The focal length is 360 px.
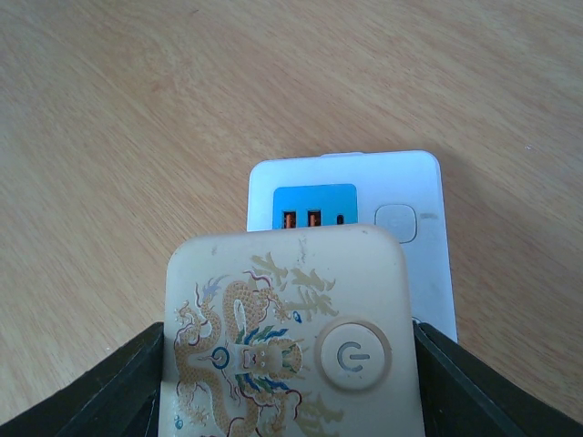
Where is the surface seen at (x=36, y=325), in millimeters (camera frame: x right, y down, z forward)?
(-133, 58, 187)

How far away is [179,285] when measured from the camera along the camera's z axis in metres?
0.082

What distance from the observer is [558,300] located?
5.67 inches

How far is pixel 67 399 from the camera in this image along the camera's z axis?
57 millimetres

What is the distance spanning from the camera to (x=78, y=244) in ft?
0.642

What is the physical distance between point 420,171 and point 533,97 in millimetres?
82

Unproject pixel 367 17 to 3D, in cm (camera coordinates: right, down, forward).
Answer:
(4.4, -11.2, 20.1)

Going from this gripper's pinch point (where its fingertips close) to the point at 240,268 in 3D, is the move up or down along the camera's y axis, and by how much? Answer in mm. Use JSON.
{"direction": "up", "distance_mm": 22}

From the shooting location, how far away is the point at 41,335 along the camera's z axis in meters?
0.185

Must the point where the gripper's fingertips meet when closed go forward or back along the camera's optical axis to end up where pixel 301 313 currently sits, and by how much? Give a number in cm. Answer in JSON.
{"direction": "back", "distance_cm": 2.0}

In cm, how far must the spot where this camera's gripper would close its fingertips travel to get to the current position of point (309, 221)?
5.8

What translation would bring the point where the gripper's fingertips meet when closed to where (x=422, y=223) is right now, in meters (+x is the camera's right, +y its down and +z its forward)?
(0.049, -0.031, 0.039)

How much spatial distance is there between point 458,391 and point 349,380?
0.020 m

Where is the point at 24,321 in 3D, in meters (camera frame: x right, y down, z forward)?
(-0.141, 0.057, 0.189)

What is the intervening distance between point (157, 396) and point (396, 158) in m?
0.115

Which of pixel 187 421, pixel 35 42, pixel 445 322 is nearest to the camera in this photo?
pixel 187 421

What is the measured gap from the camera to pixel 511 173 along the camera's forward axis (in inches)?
6.36

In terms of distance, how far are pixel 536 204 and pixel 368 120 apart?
0.280 ft

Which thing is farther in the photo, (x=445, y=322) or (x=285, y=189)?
(x=285, y=189)

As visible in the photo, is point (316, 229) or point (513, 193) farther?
point (513, 193)

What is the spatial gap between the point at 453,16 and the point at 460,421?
0.198 metres

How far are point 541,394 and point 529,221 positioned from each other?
69 millimetres

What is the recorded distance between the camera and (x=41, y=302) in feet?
0.624

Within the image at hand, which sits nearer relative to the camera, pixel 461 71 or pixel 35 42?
pixel 461 71

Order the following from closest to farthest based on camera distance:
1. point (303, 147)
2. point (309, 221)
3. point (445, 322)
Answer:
point (445, 322) < point (309, 221) < point (303, 147)

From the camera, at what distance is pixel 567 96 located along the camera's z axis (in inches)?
6.55

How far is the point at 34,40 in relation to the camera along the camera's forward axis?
249 mm
